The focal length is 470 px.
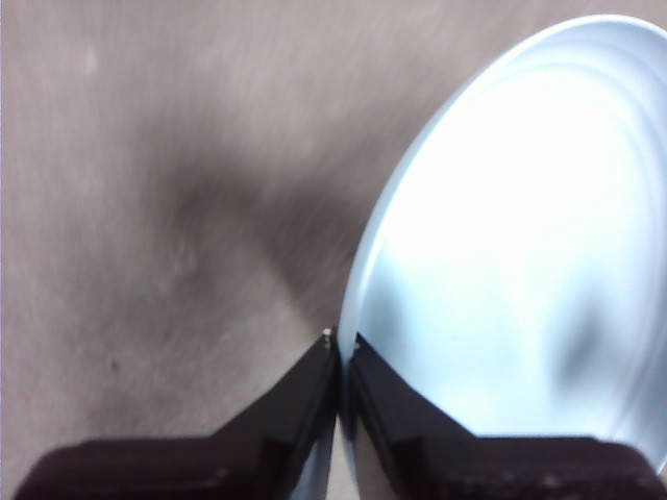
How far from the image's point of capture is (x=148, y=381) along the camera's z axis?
24.8 centimetres

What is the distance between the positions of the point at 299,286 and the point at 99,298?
0.11 metres

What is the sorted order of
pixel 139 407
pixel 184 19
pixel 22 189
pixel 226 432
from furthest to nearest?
1. pixel 184 19
2. pixel 22 189
3. pixel 139 407
4. pixel 226 432

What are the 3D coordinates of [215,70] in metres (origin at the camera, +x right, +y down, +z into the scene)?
(-0.081, -0.116, 0.304)

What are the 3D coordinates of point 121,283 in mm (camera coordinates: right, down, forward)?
(-120, 18, 259)

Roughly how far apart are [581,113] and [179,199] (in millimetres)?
210

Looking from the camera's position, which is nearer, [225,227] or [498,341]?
[498,341]

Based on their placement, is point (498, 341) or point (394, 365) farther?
point (498, 341)

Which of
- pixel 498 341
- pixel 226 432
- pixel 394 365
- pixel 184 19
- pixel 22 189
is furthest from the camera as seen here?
pixel 184 19

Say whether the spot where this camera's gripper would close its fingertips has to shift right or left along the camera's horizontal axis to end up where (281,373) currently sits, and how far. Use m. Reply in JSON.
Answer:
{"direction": "left", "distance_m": 0.032}

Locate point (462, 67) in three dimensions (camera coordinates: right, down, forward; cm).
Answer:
(8.4, -12.7, 32.9)

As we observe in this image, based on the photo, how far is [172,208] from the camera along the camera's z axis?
0.27 m

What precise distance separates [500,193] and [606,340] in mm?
93

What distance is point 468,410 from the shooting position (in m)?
0.17

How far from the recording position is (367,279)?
0.12m

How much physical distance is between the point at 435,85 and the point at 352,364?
261 mm

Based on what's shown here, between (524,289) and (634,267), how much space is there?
0.06 meters

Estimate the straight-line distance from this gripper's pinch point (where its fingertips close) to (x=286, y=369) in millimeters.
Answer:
134

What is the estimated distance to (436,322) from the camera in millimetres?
159

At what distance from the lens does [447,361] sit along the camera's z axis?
0.16 meters

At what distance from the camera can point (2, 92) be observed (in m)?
0.28

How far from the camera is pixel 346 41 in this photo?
0.32 m

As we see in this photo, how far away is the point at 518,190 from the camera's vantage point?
16.8 cm

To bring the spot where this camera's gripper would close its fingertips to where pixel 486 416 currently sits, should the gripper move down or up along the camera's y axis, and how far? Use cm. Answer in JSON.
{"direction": "down", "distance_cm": 3.3}

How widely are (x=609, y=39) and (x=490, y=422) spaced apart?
13.7 centimetres

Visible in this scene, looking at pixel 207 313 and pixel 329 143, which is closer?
pixel 207 313

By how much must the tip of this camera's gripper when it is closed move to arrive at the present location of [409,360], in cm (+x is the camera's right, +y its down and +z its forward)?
(2.2, 0.9, 2.0)
